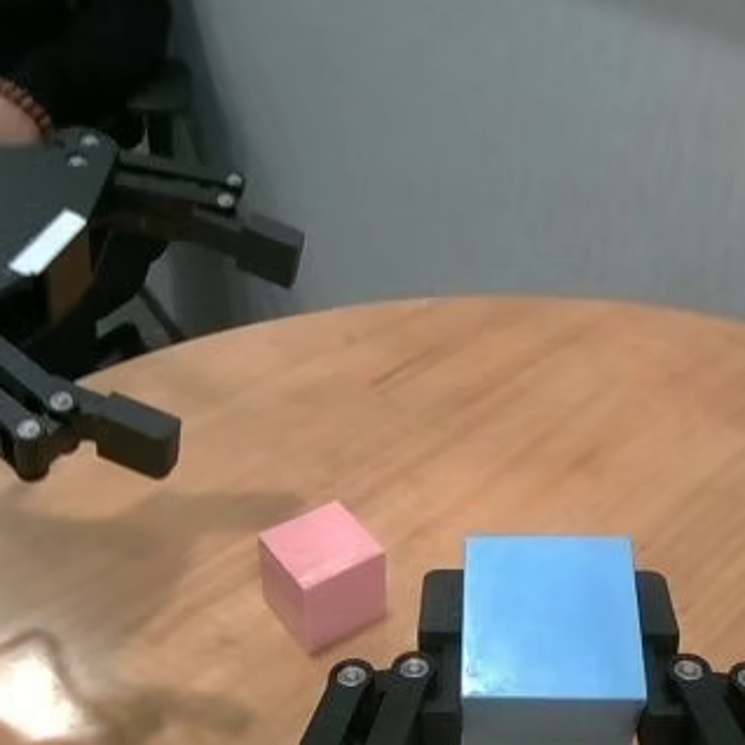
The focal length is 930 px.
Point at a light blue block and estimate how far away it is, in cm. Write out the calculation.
Pixel: (554, 645)
Opposite edges: (462, 650), (640, 650)
Size in pixels = 640 - 462 = 178 px
Real size ~ 2.7 cm
Depth = focal length * real size / size in pixels = 930 * 2.7 / 178 = 14.1 cm
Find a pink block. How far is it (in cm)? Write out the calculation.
Pixel: (319, 558)
Opposite edges: (296, 518), (353, 632)
Size in pixels = sqrt((353 - 296)**2 + (632 - 518)**2) = 127 px
Real size ~ 4.1 cm
Depth = focal length * real size / size in pixels = 930 * 4.1 / 127 = 30.0 cm
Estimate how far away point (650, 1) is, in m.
0.569
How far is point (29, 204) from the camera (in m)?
0.247
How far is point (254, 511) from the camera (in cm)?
35.3
